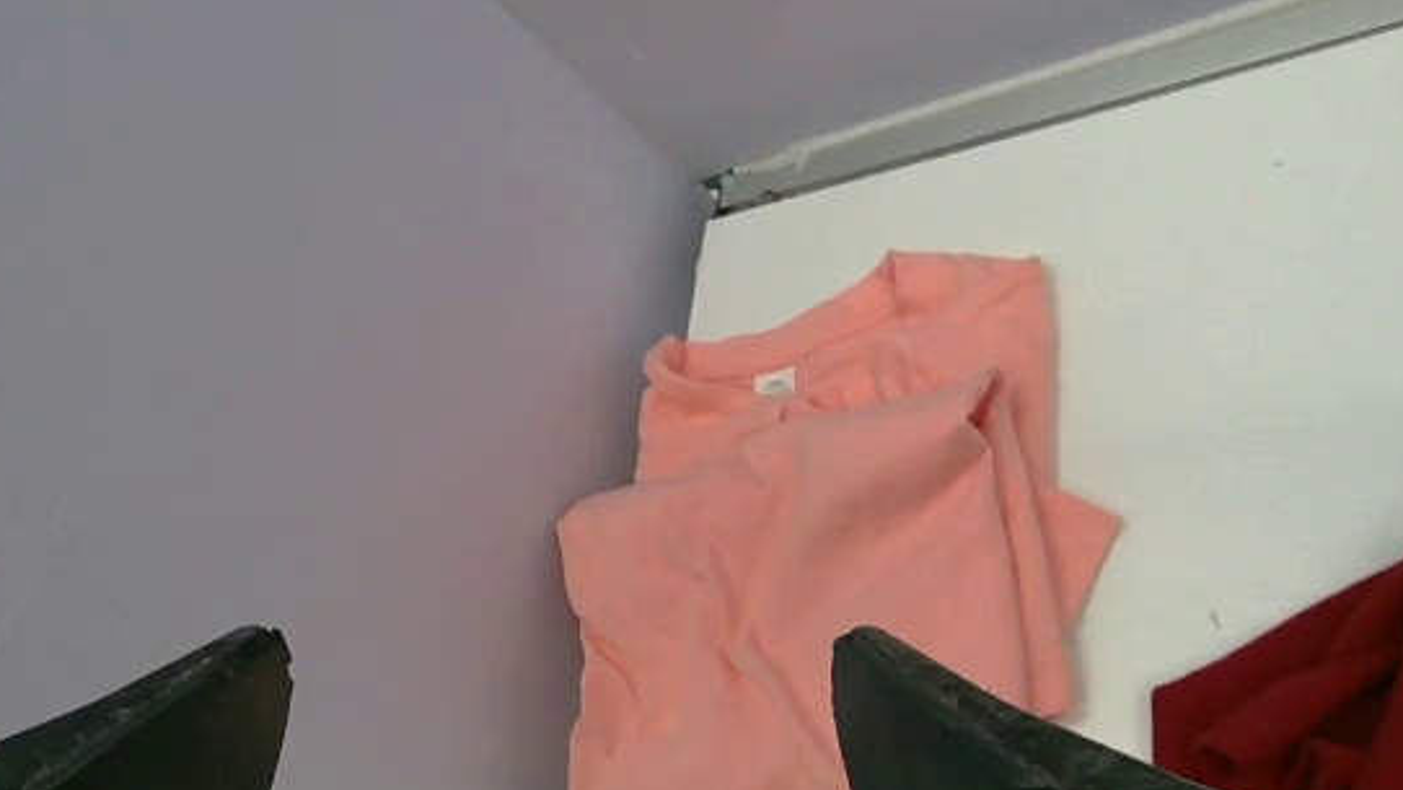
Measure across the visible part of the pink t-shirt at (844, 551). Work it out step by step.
True size ≈ 25.7 cm
Opposite edges: (565, 556), (1109, 547)
Size in pixels = √((1109 − 565)² + (556 − 547)²) = 544 px
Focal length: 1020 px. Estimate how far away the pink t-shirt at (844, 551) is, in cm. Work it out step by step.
Depth = focal length × true size ÷ size in pixels = 1020 × 25.7 ÷ 544 = 48.2 cm
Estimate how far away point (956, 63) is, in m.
0.515
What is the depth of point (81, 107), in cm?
38.0
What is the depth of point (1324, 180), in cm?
39.9
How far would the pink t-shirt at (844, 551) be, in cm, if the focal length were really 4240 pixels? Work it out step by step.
Depth = focal length × true size ÷ size in pixels = 4240 × 25.7 ÷ 544 = 200.3 cm
